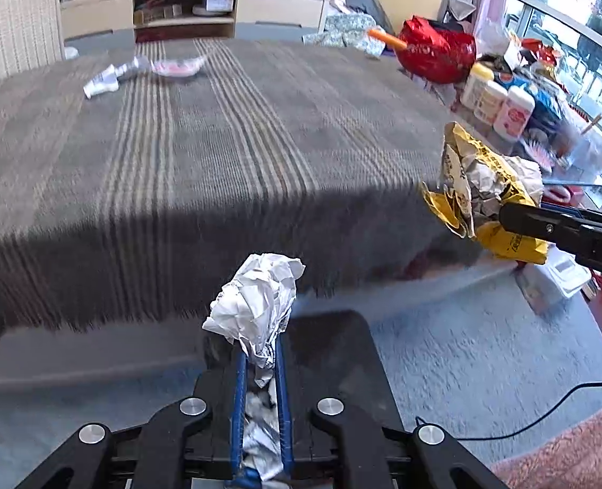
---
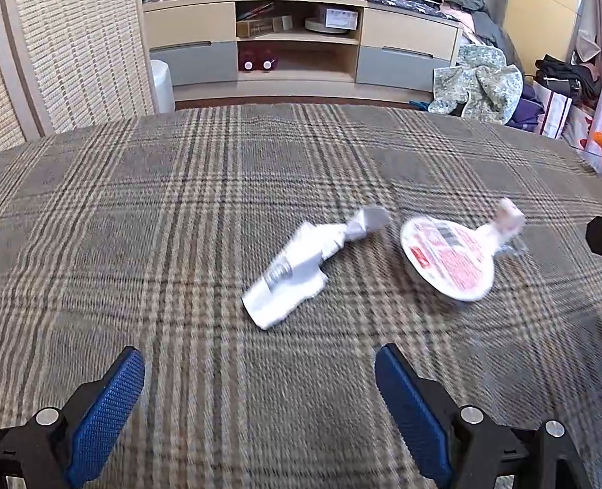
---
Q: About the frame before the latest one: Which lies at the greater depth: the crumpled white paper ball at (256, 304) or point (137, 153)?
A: Point (137, 153)
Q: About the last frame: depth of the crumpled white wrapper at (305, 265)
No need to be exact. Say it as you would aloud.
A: One hundred seventy-nine millimetres
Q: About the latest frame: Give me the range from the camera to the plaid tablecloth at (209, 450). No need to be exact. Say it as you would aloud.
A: One hundred twenty-four millimetres
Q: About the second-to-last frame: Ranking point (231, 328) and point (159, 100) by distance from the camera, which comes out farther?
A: Point (159, 100)
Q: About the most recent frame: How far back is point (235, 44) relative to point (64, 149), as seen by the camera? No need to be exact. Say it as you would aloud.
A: Eight hundred twenty-six millimetres
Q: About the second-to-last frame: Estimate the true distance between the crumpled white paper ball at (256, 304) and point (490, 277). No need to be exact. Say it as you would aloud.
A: Nine hundred eight millimetres
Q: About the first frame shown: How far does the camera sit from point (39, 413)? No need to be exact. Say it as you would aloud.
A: Three hundred sixty-four millimetres
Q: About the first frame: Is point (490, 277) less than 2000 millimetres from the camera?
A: Yes
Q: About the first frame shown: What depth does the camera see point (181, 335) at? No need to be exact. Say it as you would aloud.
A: Four hundred thirty-four millimetres
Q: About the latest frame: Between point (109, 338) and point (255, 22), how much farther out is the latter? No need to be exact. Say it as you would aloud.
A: Nine hundred forty-one millimetres
